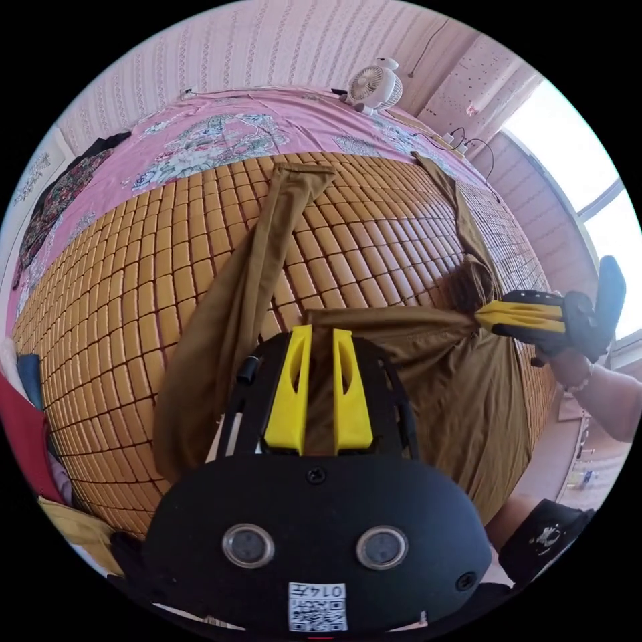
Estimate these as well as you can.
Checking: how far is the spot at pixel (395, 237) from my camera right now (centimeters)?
24 cm or so.

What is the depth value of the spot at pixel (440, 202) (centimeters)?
It's 32 cm away.

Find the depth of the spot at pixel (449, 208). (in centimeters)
The depth is 32 cm.

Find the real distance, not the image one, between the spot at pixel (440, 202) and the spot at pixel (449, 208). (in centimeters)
Straight line: 3 cm.

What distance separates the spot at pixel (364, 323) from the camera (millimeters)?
I'd estimate 189 mm.

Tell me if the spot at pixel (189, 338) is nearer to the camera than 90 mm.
No.

